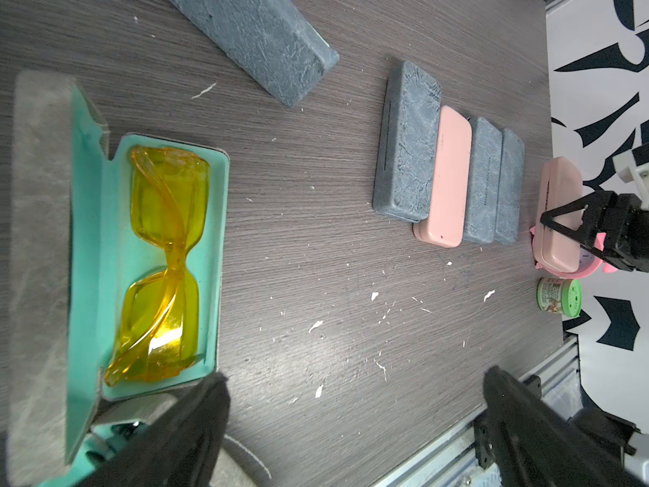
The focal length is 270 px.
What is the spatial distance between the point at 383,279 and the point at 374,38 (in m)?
0.260

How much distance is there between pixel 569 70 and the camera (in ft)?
1.765

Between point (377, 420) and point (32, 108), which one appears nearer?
point (32, 108)

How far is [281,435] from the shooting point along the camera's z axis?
25.5cm

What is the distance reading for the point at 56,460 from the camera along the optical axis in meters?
0.126

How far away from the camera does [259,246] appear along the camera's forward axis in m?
0.245

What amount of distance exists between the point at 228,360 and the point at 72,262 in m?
0.138

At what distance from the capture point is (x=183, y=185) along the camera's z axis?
200mm

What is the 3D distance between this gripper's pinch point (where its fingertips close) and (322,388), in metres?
0.197

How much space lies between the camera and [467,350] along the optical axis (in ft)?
1.263

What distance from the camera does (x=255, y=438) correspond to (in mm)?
245

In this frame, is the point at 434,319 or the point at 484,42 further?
the point at 484,42

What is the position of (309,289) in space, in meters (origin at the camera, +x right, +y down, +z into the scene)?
(-0.013, 0.041, 0.267)

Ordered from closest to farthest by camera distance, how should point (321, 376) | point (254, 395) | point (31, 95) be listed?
point (31, 95) < point (254, 395) < point (321, 376)

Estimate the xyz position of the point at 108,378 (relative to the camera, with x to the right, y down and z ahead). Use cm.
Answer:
(-13.4, 7.9, 19.0)

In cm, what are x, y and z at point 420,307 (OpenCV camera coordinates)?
(12.5, 7.7, 33.9)

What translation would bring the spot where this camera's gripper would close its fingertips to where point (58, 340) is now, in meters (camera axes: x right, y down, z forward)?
(-0.119, -0.010, 0.029)

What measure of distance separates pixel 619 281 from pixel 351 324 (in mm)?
623

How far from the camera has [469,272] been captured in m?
0.389

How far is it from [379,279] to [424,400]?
0.547 ft

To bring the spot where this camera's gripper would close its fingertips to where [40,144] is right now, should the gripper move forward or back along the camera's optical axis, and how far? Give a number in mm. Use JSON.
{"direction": "forward", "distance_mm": 25}

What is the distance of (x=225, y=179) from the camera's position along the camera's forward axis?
8.54 inches

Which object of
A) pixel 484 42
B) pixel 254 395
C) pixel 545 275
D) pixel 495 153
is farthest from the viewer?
pixel 545 275

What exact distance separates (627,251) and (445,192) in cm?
22.1

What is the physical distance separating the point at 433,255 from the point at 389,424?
197 millimetres

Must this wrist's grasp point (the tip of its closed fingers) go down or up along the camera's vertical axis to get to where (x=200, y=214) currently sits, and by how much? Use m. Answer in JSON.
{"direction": "up", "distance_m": 0.068}

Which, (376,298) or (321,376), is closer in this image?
(321,376)
